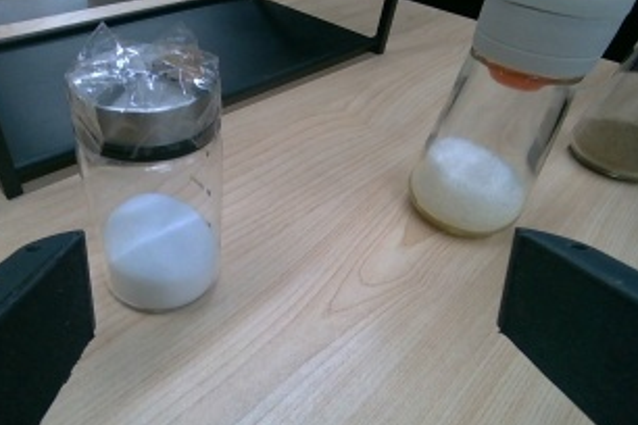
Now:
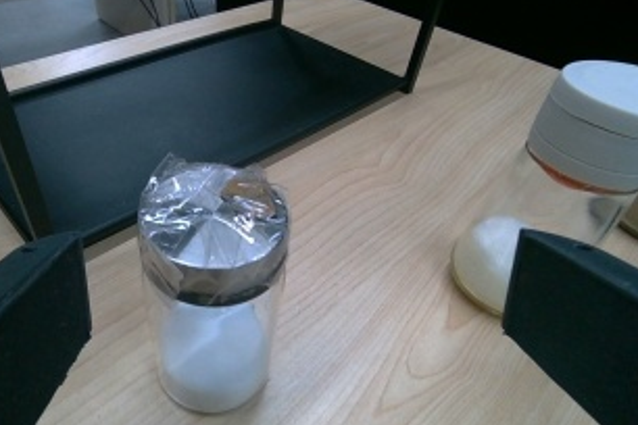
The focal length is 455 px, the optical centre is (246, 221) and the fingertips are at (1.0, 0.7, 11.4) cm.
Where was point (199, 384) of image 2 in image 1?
[142, 276]
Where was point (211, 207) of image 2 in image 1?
[141, 69]
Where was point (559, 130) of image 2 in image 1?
[499, 20]
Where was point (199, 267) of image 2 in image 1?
[120, 111]
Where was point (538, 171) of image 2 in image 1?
[485, 76]
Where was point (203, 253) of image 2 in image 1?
[126, 101]
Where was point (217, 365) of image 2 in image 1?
[161, 258]
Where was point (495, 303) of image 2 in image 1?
[451, 219]
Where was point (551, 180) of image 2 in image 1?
[497, 83]
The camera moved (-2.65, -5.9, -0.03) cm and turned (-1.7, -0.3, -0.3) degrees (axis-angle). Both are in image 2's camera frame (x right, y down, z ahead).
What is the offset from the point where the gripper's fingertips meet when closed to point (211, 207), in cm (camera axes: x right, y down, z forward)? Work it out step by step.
Same point in image 1: (141, 69)
Lens distortion: small
With the camera's turn undone = (141, 69) rotated by (1.7, 0.3, 0.3) degrees = (143, 53)
Disparity in y = 53 - 207 = -154 px
Pixels from centre = 53 - 221 = -168 px
Depth = (focal length * move down - pixels from centre * move ahead) / disparity = (455 * (-5.9) - (-168) * (-0.03)) / (-154) = (-2684.5 - 5.04) / (-154) = -2689.54 / (-154) = 17.5 cm
Right of the camera = (x - centre x) * depth / focal length = (211 - 246) * 17.5 / 455 = -1.3 cm
Down from the camera = (y - centre y) * depth / focal length = (207 - 221) * 17.5 / 455 = -0.5 cm
From the fingertips = (right, down, depth) - fingertips = (-1.3, -0.5, 17.5) - (1.0, 0.7, 11.4) = (-2.3, -1.2, 6.1) cm
Between the fingers? no
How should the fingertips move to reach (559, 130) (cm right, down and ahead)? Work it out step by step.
Same point in image 1: (499, 20)
Lens distortion: small
With the camera's turn undone = (499, 20) rotated by (1.7, 0.3, 0.3) degrees = (507, 4)
Disparity in y = 4 - 130 = -126 px
Pixels from centre = 4 - 221 = -217 px
Depth = (focal length * move down - pixels from centre * move ahead) / disparity = (455 * (-5.9) - (-217) * (-0.03)) / (-126) = (-2684.5 - 6.51) / (-126) = -2691.01 / (-126) = 21.4 cm
Right of the camera ≈ 15.0 cm
Down from the camera ≈ -4.4 cm
From the fingertips = (right, down, depth) - fingertips = (15.0, -4.4, 21.4) - (1.0, 0.7, 11.4) = (14.0, -5.1, 10.0) cm
Between the fingers? no
